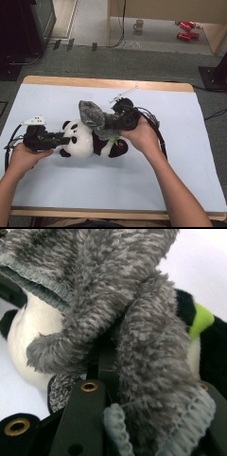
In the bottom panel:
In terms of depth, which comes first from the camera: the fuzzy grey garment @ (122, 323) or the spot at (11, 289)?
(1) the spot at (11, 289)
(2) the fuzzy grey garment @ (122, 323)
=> (2) the fuzzy grey garment @ (122, 323)
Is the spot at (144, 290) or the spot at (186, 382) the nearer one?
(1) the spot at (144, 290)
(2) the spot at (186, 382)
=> (2) the spot at (186, 382)
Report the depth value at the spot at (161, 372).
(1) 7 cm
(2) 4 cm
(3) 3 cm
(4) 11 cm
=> (1) 7 cm
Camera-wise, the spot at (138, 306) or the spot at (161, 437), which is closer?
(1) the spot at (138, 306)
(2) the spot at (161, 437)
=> (2) the spot at (161, 437)
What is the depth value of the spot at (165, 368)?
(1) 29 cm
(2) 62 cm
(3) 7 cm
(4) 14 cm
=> (3) 7 cm
